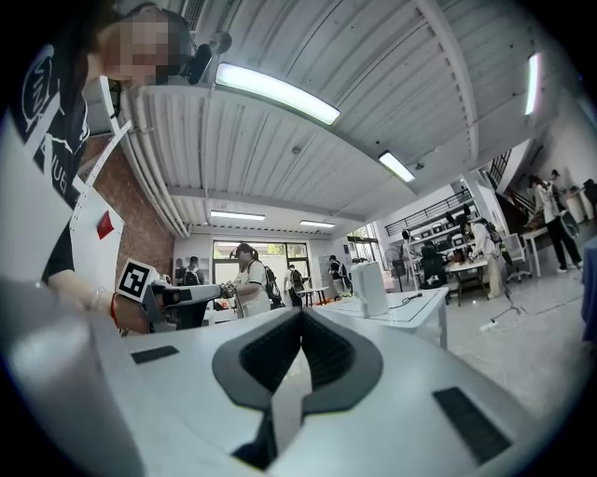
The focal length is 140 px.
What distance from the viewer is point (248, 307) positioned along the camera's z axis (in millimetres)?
1261

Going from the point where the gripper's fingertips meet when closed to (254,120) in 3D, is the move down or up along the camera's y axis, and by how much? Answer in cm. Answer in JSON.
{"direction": "up", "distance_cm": 153.1}

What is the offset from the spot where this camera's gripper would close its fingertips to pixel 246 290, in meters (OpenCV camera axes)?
(-0.529, 0.457, 1.179)

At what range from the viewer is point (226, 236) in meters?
4.269

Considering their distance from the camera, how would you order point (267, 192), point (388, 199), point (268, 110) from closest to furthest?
point (268, 110), point (267, 192), point (388, 199)

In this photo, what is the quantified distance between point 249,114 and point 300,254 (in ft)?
15.081

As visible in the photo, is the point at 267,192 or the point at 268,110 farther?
the point at 267,192

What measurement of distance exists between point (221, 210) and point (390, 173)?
3.879 m

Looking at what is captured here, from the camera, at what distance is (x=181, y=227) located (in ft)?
10.045

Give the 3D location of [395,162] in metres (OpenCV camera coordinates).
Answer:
(1.478, -1.201, 1.819)

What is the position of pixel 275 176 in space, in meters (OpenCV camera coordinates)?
(-0.478, -1.158, 2.475)

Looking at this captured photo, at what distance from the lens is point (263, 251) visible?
4.834 m

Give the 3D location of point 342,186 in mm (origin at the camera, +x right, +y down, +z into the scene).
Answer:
(942, -1176, 3016)

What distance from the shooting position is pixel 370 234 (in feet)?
18.616

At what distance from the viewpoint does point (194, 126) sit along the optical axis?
1.232 m

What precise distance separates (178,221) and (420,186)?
20.452 feet

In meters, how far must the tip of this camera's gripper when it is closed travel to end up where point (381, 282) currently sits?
0.678

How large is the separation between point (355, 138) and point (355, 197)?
1877 mm

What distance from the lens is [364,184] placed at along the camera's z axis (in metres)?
3.003

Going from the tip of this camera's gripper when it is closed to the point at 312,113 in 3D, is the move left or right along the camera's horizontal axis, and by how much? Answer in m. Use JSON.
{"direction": "right", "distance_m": 0.125}

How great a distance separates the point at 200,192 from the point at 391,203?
503.6 centimetres

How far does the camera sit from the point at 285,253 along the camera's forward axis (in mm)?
5123

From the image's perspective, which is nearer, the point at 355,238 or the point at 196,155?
the point at 196,155

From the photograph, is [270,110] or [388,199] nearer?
[270,110]

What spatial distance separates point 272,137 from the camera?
5.571 ft

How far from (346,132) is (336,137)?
32.3 centimetres

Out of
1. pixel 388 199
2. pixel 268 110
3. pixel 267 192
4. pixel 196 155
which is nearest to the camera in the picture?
pixel 268 110
